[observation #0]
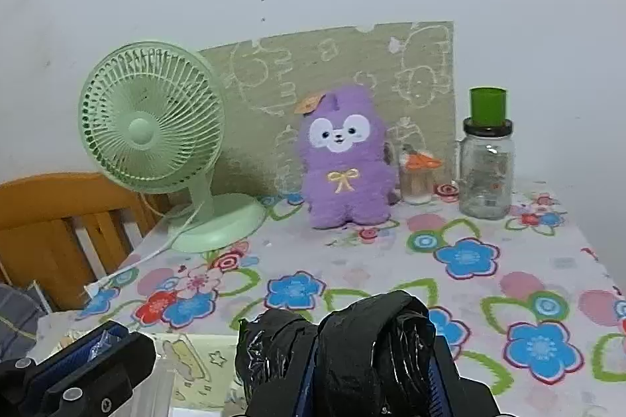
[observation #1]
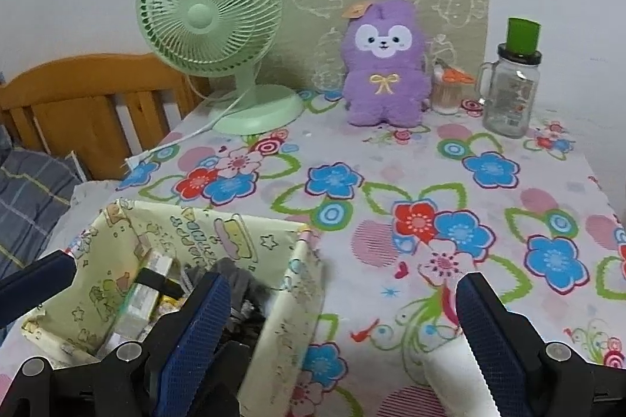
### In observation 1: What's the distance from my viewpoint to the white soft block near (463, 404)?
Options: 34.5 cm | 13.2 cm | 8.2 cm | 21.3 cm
21.3 cm

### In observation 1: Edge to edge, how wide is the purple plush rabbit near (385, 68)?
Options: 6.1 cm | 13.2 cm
13.2 cm

